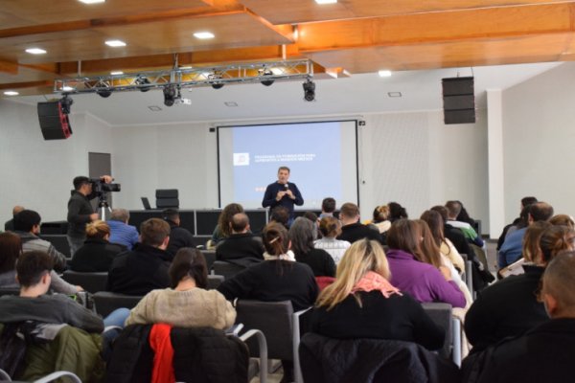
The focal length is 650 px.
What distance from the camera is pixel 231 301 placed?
3.58 m

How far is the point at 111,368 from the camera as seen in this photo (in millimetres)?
2668

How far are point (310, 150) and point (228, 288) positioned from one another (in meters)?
9.96

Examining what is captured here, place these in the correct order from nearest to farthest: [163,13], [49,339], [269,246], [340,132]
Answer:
1. [49,339]
2. [269,246]
3. [163,13]
4. [340,132]

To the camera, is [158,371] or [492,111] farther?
[492,111]

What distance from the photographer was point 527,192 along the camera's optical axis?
11633mm

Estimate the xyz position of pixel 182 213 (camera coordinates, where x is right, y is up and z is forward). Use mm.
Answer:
(-1874, -385, 11578)

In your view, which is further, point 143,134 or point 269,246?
point 143,134

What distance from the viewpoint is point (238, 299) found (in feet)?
11.4

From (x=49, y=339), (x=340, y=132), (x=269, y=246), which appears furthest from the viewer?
(x=340, y=132)

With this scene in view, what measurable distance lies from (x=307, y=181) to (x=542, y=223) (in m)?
10.3

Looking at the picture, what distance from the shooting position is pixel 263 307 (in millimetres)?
3332

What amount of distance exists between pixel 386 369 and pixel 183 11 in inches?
182

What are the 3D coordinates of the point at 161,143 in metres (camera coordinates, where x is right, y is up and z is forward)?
(-2.78, 1.07, 14.32)

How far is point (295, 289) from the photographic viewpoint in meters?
3.56

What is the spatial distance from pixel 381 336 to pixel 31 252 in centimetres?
156

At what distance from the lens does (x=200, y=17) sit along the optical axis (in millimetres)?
5965

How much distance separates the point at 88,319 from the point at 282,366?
1.91 meters

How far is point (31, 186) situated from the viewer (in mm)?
12562

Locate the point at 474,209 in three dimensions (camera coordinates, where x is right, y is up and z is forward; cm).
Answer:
(365, -35, 1264)

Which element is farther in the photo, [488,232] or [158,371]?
[488,232]

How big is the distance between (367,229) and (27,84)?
22.0 feet

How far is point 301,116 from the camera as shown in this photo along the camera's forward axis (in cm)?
1332
